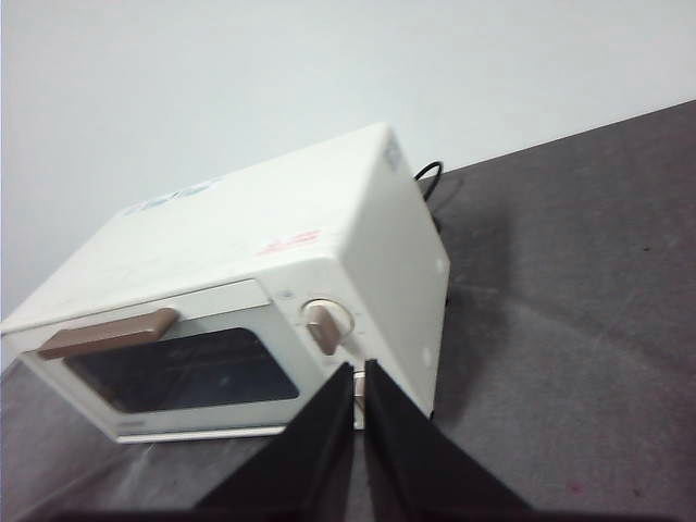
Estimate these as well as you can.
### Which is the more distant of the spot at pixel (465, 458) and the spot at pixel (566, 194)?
spot at pixel (566, 194)

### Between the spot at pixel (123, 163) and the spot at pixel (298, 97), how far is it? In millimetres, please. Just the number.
352

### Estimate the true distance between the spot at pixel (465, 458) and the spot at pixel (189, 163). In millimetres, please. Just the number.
843

